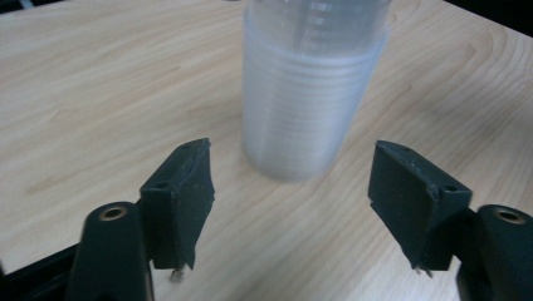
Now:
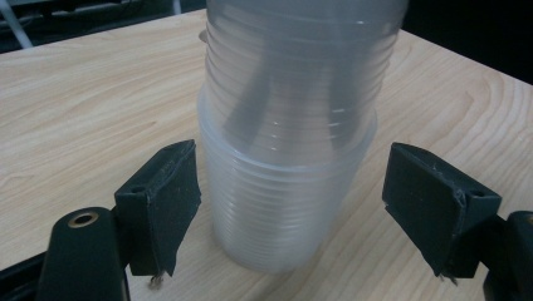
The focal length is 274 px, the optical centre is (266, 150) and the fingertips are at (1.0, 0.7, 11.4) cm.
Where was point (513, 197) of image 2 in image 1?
[502, 132]
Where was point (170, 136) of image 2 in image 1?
[194, 78]
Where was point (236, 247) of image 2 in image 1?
[261, 155]
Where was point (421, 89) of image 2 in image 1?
[426, 41]
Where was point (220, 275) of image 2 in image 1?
[246, 183]
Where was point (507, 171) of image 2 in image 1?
[499, 111]
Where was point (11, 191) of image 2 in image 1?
[63, 120]
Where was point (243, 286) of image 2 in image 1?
[265, 191]
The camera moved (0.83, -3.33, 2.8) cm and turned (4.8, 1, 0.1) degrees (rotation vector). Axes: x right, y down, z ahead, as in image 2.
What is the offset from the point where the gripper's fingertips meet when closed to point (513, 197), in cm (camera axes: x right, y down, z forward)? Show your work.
In image 1: (502, 132)
Lens distortion: small
Without the rotation = (502, 132) rotated by (-4.8, -1, -0.1) degrees = (493, 155)
Disparity in y = 155 − 197 = -42 px
Pixels from centre = 155 − 150 = 5 px
Depth = (focal length × move down − pixels from centre × move ahead) / disparity = (274 × (-3.33) − 5 × 2.8) / (-42) = (-912.42 − 14) / (-42) = -926.42 / (-42) = 22.1 cm
Right of the camera ≈ 20.2 cm
Down from the camera ≈ 3.8 cm
Offset = (right, down, depth) − fingertips = (20.2, 3.8, 22.1) − (1.0, 0.7, 11.4) = (19.2, 3.1, 10.7) cm
If I closed now, would that point be between the fingertips? no
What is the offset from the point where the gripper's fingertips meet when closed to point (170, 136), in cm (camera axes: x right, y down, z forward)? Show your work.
In image 1: (194, 78)
Lens distortion: small
Without the rotation = (194, 78) rotated by (-4.8, -1, -0.1) degrees = (190, 102)
Disparity in y = 102 − 136 = -34 px
Pixels from centre = 102 − 150 = -48 px
Depth = (focal length × move down − pixels from centre × move ahead) / disparity = (274 × (-3.33) − (-48) × 2.8) / (-34) = (-912.42 − (-134.4)) / (-34) = -778.02 / (-34) = 22.9 cm
Right of the camera = (x − centre x) × depth / focal length = (170 − 266) × 22.9 / 274 = -8.0 cm
Down from the camera = (y − centre y) × depth / focal length = (136 − 150) × 22.9 / 274 = -1.2 cm
Offset = (right, down, depth) − fingertips = (-8.0, -1.2, 22.9) − (1.0, 0.7, 11.4) = (-9.0, -1.9, 11.5) cm
If I closed now, would that point be between the fingertips? no
